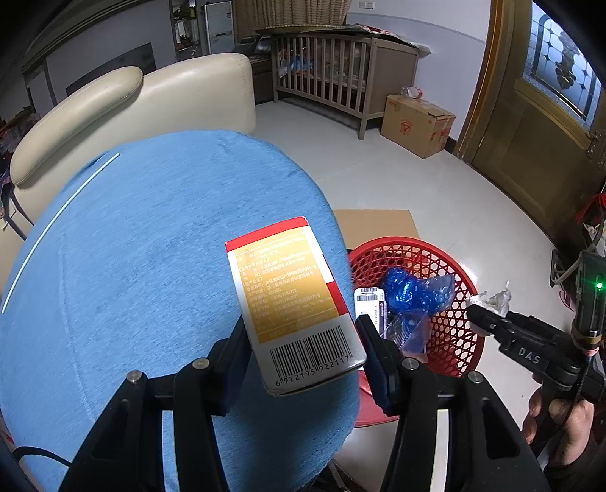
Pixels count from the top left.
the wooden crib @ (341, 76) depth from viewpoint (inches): 53.4
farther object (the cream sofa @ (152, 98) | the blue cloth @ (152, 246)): cream sofa
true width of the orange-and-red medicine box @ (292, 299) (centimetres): 4.2
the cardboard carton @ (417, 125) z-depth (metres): 1.372
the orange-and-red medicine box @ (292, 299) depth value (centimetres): 9.6
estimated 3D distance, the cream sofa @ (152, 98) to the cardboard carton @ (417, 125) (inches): 66.0
